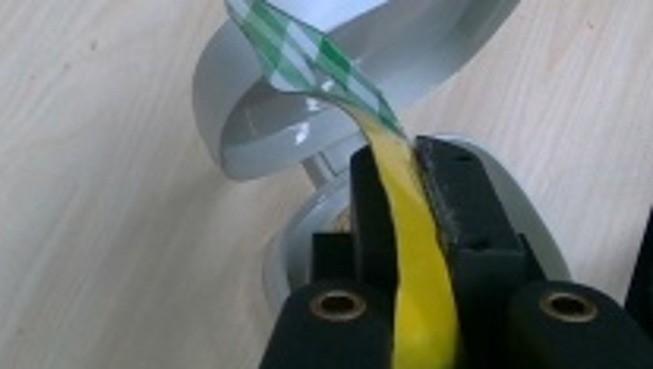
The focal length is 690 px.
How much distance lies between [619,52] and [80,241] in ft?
0.849

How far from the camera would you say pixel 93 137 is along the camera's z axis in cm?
27.8

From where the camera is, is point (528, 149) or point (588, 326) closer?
point (588, 326)

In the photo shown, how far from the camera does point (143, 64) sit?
288 millimetres

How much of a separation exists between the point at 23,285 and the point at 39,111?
69mm

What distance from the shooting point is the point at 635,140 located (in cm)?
31.6

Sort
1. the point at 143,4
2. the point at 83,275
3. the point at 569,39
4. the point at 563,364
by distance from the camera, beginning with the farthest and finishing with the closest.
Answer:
the point at 569,39
the point at 143,4
the point at 83,275
the point at 563,364

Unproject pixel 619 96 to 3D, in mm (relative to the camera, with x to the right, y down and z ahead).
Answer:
(140, -42, 320)

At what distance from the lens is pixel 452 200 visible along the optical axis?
0.298 ft

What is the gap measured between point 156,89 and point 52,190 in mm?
57

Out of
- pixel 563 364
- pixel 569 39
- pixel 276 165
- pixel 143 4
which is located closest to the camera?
pixel 563 364

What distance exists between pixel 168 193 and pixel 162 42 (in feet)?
0.215

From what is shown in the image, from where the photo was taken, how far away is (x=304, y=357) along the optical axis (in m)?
0.064

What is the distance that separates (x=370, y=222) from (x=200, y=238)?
19.7 cm

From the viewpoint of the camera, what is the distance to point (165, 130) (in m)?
0.283

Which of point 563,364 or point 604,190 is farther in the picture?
point 604,190

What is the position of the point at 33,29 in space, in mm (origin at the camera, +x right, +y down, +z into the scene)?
(-121, -64, 284)

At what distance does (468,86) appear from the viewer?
0.309 m

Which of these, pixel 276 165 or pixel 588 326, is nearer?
pixel 588 326

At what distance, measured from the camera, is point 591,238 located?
11.92 inches

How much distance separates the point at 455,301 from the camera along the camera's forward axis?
8.2 centimetres

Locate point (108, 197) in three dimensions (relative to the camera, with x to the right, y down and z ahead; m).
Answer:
(-0.086, 0.005, 0.275)

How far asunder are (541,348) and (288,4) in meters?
0.060
